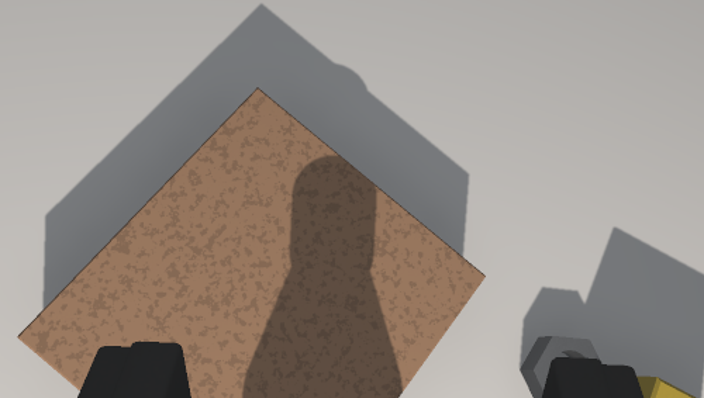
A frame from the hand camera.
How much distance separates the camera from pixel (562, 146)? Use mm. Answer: 371
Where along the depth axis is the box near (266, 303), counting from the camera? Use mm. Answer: 294
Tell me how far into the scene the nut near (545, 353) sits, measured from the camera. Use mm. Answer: 329
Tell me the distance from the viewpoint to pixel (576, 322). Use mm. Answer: 352
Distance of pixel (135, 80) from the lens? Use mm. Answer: 344
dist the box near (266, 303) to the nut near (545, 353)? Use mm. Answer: 132
